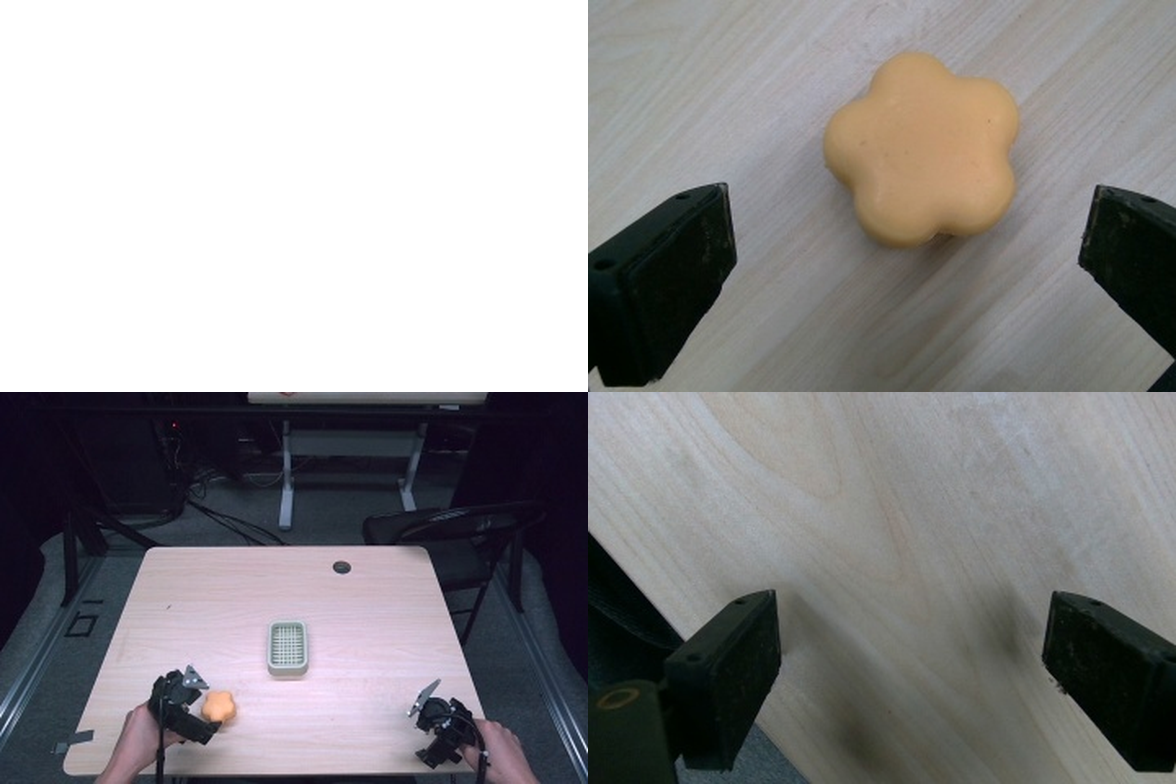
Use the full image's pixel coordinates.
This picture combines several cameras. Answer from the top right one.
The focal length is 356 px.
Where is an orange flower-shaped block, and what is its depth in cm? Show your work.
Location: (920, 147)
Opposite edges: (921, 52), (921, 244)
Apparent size = 244 − 52 = 192 px
Real size ≈ 6.2 cm
Distance = focal length × real size ÷ apparent size = 356 × 6.2 ÷ 192 = 11.5 cm
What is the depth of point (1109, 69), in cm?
14.5
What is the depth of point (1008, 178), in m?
0.107
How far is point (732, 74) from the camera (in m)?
0.150
